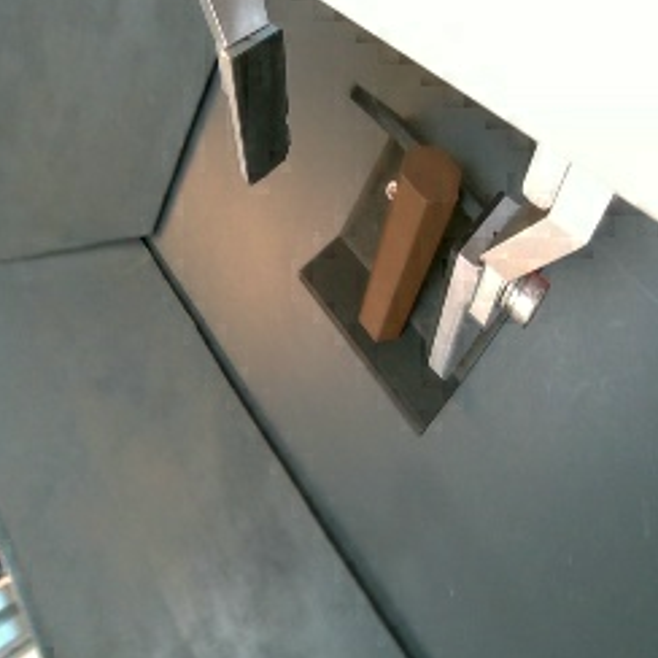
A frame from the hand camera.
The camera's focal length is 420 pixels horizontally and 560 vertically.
What depth does the camera see the point at (335, 478) at? Tell me briefly.
35 centimeters, roughly.
Which is the more faraway one, the point at (39, 413) or the point at (605, 319)? Answer in a sentence.
The point at (39, 413) is further away.
Any idea how far the point at (532, 570) is from the point at (39, 413)? Tell me briefly.
About 41 centimeters, straight-line.
